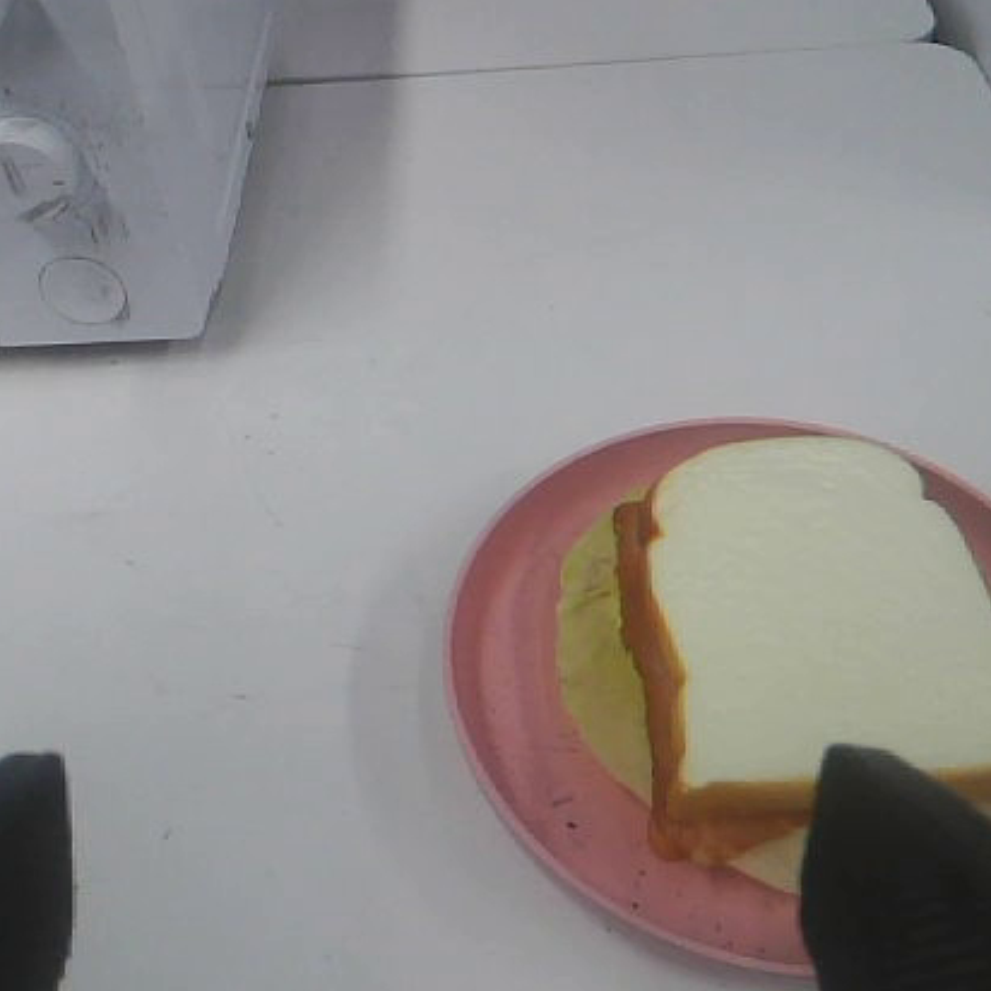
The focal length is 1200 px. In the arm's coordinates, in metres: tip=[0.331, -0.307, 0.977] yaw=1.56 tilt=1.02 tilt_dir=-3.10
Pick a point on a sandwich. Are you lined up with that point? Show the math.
Sandwich: at (840, 624)
Where the gripper would land if lowered straight down: below the image
Gap right in the image ≈ 0.111 m
Gap up in the image ≈ 0.148 m
Image right, in the arm's axes = (cos(yaw), sin(yaw)) = (cos(1.56), sin(1.56)) = (0.011, 1.000)
Image up, in the arm's axes = (-sin(yaw), cos(yaw)) = (-1.000, 0.011)
Move = gap right * image right + gap up * image up = 0.111 * (0.011, 1.000) + 0.148 * (-1.000, 0.011) = (-0.147, 0.113) m
Goal = tip + move = (0.331, -0.307) + (-0.147, 0.113) = (0.184, -0.194) m
Distance to move = sqrt((-0.147)^2 + 0.113^2) = 0.185 m
Lined up (within 0.02 m)? 0.185 >= 0.02, so no
